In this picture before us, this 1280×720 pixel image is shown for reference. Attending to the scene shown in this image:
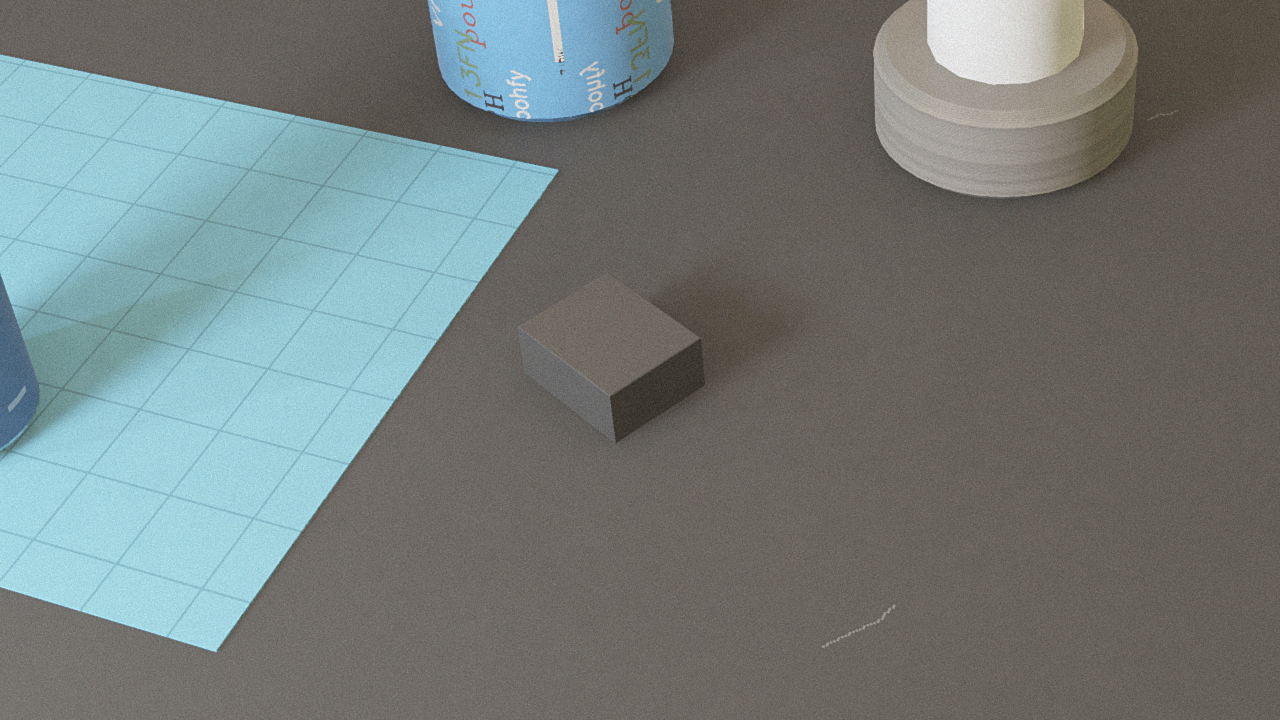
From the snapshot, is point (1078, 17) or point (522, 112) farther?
point (522, 112)

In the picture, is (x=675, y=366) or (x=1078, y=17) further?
(x=1078, y=17)

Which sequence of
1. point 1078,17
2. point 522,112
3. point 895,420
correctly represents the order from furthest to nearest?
point 522,112
point 1078,17
point 895,420

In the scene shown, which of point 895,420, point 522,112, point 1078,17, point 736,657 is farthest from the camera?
point 522,112

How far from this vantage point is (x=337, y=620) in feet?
2.12

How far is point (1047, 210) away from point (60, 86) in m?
0.35

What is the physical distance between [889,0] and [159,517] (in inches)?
12.92

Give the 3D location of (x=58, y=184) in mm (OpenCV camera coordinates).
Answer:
(-197, -59, 802)

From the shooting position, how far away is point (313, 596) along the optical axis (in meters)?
0.65

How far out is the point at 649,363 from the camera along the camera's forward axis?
0.68 m

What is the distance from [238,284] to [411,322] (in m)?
0.06

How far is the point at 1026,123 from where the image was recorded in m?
0.73

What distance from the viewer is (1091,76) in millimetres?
741

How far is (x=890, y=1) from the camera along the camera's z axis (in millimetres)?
842

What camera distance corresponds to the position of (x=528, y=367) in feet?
2.33

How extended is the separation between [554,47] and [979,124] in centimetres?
14.4

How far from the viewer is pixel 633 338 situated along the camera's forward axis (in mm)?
692

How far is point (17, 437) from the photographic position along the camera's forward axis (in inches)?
27.72

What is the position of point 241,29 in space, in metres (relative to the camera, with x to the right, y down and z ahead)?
(-0.145, -0.120, 0.863)

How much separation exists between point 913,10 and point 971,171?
0.06 m

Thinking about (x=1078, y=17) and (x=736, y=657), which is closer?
(x=736, y=657)

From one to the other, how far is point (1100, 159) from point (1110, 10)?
5.2 centimetres

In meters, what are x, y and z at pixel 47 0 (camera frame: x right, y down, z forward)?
(-0.222, -0.135, 0.889)
